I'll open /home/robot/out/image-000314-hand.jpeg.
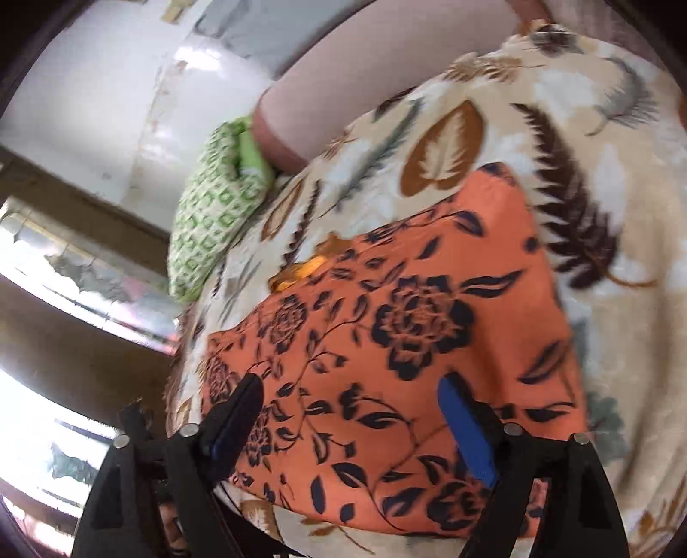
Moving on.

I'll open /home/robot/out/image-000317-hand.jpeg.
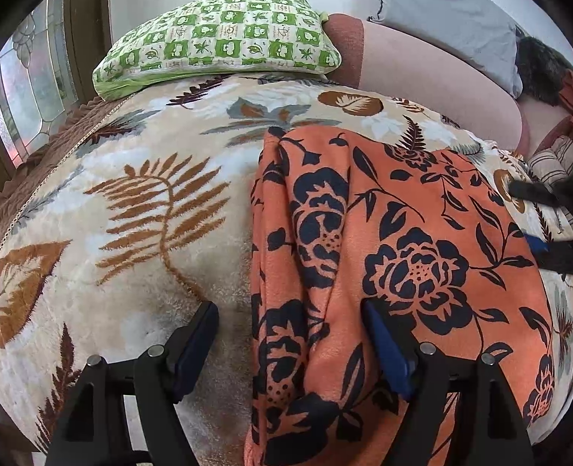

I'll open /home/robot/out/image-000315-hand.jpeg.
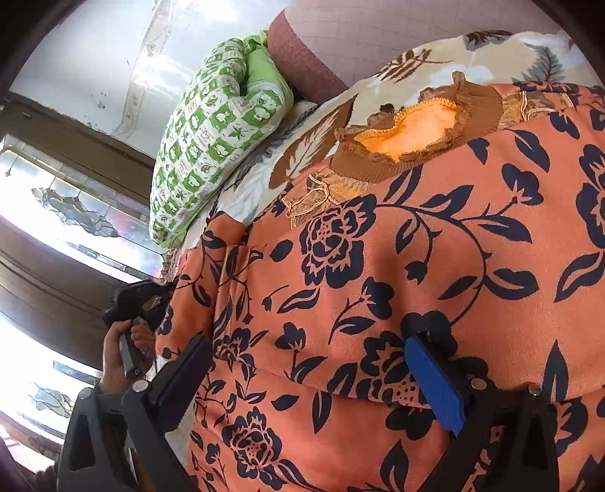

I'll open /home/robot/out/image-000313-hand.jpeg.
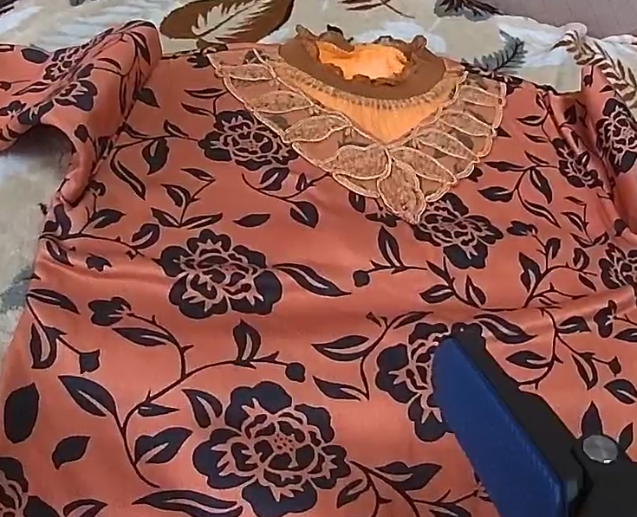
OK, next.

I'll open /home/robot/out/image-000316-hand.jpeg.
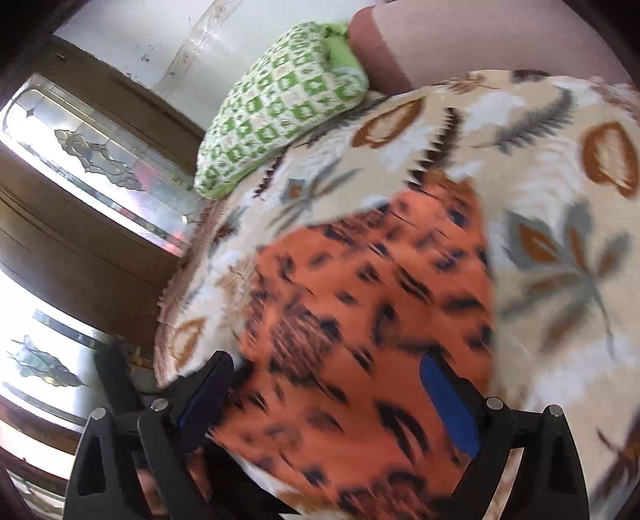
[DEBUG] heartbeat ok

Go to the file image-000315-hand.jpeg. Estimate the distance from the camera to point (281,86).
around 29.5 centimetres
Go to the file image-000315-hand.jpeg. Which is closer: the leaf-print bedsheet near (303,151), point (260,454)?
point (260,454)
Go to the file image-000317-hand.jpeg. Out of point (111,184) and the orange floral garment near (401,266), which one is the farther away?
point (111,184)
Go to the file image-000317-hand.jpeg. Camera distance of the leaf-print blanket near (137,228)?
around 14.5 centimetres
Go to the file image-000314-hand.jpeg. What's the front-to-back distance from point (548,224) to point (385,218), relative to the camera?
around 12.6 centimetres
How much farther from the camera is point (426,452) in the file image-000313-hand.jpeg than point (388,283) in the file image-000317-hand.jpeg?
16.3 centimetres
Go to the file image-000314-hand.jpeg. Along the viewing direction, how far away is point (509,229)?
around 13.7 centimetres
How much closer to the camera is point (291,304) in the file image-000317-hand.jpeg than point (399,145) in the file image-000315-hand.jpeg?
5.4 centimetres
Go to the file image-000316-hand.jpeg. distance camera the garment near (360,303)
around 19.1 centimetres
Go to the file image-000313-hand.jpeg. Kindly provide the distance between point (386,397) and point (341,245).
around 10.7 centimetres
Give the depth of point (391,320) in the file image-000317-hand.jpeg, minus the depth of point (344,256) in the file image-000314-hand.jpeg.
-17.0 centimetres
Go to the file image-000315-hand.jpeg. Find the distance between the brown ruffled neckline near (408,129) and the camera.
around 13.6 centimetres
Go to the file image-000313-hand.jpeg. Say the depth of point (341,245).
around 34.3 centimetres
